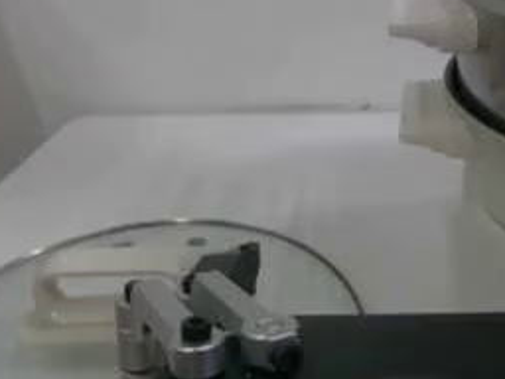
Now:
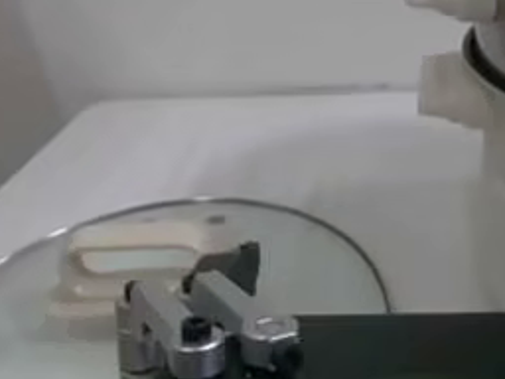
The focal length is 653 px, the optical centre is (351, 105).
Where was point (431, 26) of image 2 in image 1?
[413, 53]
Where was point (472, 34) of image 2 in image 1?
[454, 63]
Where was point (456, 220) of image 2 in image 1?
[437, 244]
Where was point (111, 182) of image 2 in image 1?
[90, 201]
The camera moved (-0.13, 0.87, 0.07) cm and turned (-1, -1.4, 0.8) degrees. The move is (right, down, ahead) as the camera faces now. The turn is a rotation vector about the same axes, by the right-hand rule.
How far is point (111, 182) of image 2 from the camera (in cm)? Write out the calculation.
Match in image 1: (90, 201)
Lens distortion: small
Corrected for the turn = (90, 201) rotated by (1, 1.4, -0.8) degrees = (110, 192)
Disparity in y = 192 − 182 = 10 px
Pixels from centre = 192 − 105 = 87 px
Depth = (focal length × move down − pixels from centre × move ahead) / disparity = (653 × 0.87 − 87 × 0.07) / 10 = (568.11 − 6.09) / 10 = 562.02 / 10 = 56.2 cm
